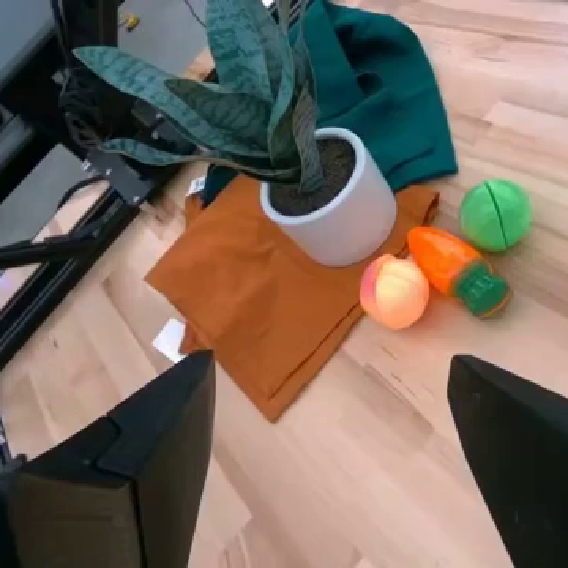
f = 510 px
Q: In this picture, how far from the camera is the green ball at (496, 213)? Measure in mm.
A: 349 millimeters
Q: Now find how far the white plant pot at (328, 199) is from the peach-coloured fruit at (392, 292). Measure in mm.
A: 92 millimeters
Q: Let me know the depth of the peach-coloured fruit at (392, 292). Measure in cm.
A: 36.2 centimeters
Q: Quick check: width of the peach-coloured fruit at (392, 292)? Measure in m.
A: 0.050 meters
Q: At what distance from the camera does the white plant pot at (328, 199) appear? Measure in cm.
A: 40.0 centimeters
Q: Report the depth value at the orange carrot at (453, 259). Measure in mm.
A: 356 millimeters
